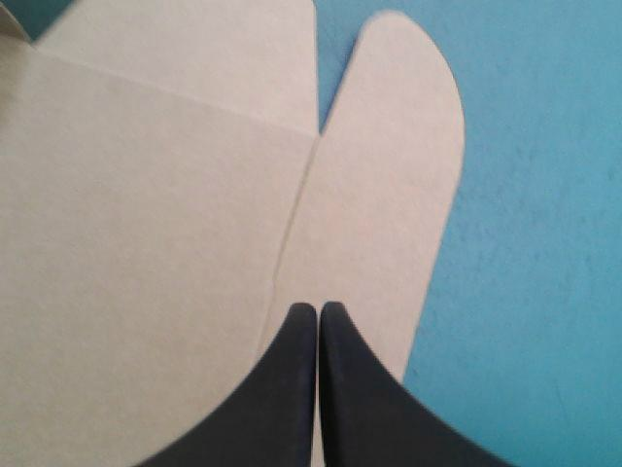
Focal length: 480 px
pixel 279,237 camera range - 0.31 m
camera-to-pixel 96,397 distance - 0.29 m
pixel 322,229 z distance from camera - 0.32 m
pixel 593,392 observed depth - 0.34 m
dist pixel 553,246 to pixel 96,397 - 0.31 m
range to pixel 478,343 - 0.33 m
